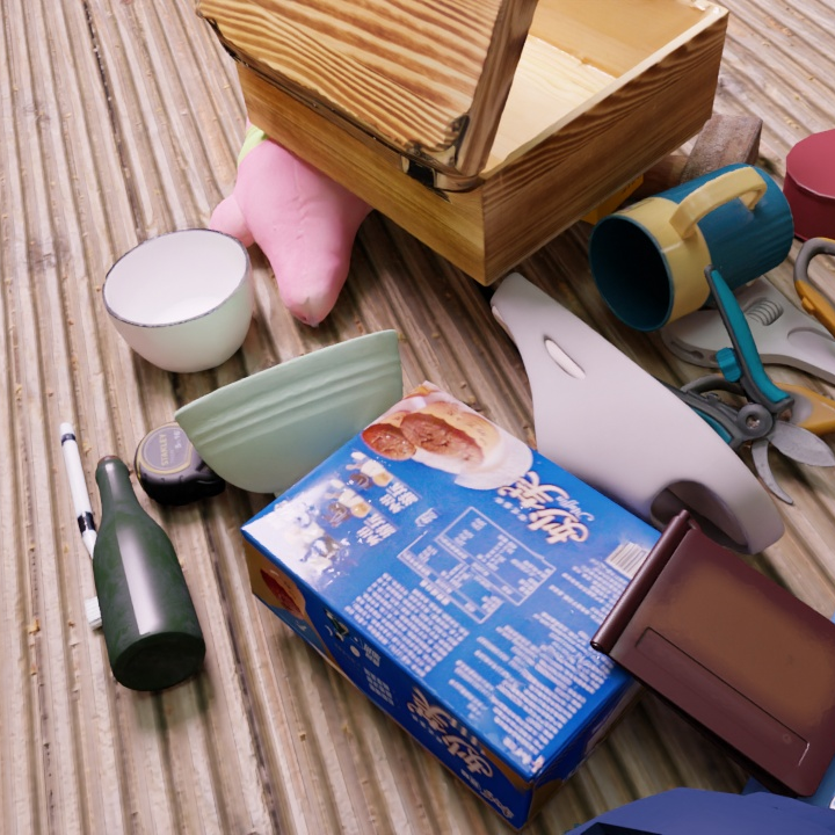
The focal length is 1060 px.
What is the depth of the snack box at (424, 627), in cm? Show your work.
Opposite edges: (330, 456), (620, 715)
Physical span ≈ 21.3 cm
Apparent span = √((620 - 330)² + (715 - 456)²) = 389 px
Distance = focal length × physical span / apparent span = 1060 × 21.3 / 389 = 58.0 cm
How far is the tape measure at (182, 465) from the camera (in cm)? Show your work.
Opposite edges: (152, 430), (207, 498)
Physical span ≈ 5.9 cm
Apparent span = √((207 - 152)² + (498 - 430)²) = 87 px
Distance = focal length × physical span / apparent span = 1060 × 5.9 / 87 = 71.9 cm
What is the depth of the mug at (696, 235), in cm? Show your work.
Opposite edges: (598, 290), (783, 193)
Physical span ≈ 13.8 cm
Apparent span = √((783 - 598)² + (290 - 193)²) = 209 px
Distance = focal length × physical span / apparent span = 1060 × 13.8 / 209 = 70.0 cm
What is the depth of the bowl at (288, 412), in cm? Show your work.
Opposite edges: (202, 460), (402, 365)
Physical span ≈ 14.1 cm
Apparent span = √((402 - 202)² + (460 - 365)²) = 221 px
Distance = focal length × physical span / apparent span = 1060 × 14.1 / 221 = 67.6 cm
